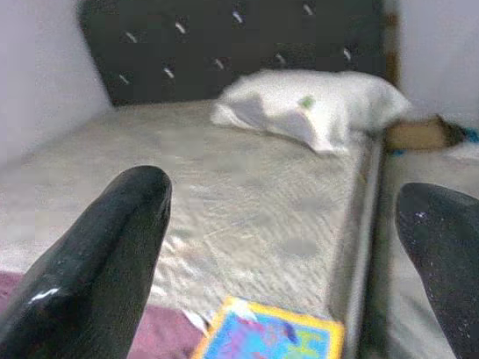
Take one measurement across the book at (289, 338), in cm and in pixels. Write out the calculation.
Physical size ≈ 19.2 cm
Edge pixels: (203, 338), (342, 338)
Apparent size = 342 - 203 = 139 px
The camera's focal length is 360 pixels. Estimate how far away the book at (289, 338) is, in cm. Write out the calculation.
Distance from the camera = focal length * physical size / apparent size = 360 * 19.2 / 139 = 49.7 cm
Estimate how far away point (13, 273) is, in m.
0.756
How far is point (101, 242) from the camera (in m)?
0.065
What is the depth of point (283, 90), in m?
1.089
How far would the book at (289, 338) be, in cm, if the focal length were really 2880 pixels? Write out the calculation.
Distance from the camera = focal length * physical size / apparent size = 2880 * 19.2 / 139 = 397.8 cm
